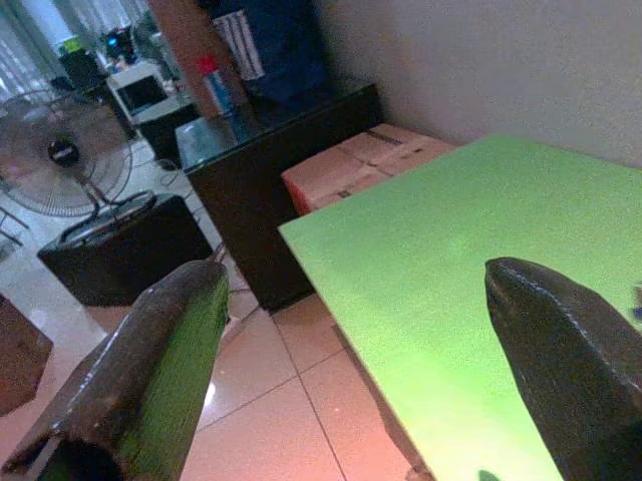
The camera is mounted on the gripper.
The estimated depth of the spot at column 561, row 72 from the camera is 56.2 centimetres.
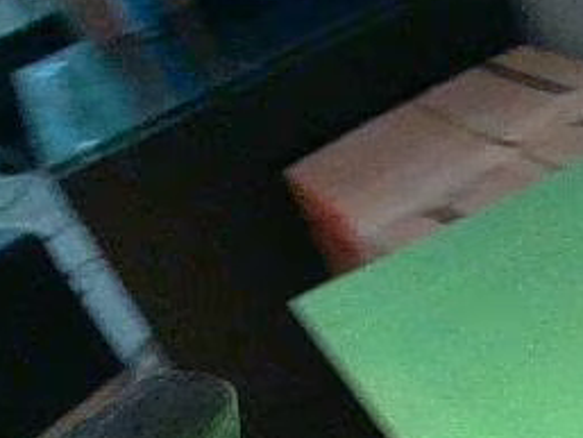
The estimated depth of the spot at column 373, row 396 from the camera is 51.4 centimetres.
